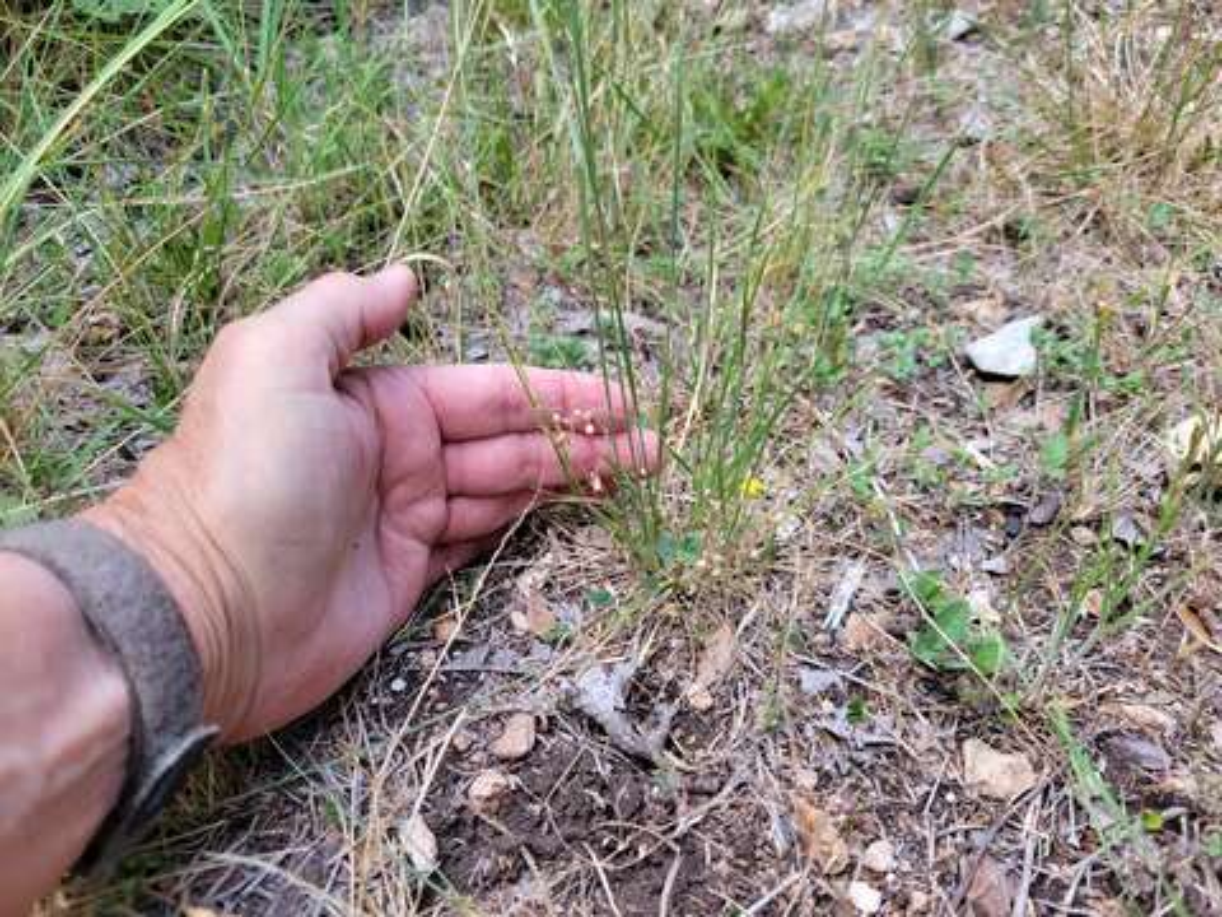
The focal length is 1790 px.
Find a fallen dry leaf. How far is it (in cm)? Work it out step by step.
Pixel: (612, 709)
Endpoints: (581, 673), (660, 750)
Apparent span = √((660 − 581)² + (750 − 673)²) = 110 px
Physical span ≈ 4.3 cm
Distance = focal length × physical span ÷ apparent span = 1790 × 4.3 ÷ 110 = 70.0 cm
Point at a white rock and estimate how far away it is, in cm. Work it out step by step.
Pixel: (1006, 350)
Endpoints: (973, 365), (1042, 322)
Apparent span = √((1042 − 973)² + (365 − 322)²) = 81 px
Physical span ≈ 3.7 cm
Distance = focal length × physical span ÷ apparent span = 1790 × 3.7 ÷ 81 = 81.8 cm
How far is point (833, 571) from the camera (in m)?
0.735
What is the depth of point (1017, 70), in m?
0.957
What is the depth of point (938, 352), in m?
0.828
